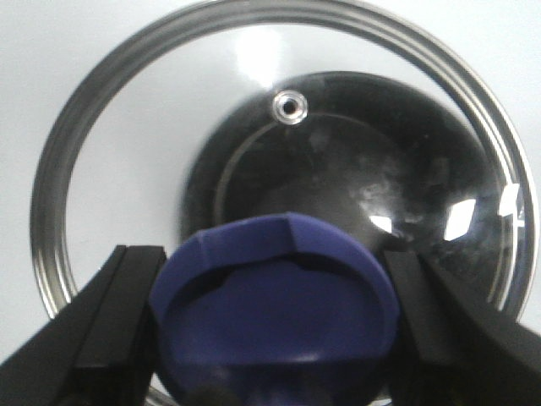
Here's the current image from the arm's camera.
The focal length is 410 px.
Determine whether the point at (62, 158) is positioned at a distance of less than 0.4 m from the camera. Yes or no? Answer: Yes.
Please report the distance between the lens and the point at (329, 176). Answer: 0.271 m.
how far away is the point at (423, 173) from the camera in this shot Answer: 0.254 m.
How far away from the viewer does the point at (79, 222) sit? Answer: 0.294 m.
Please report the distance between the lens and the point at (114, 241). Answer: 0.296 m.
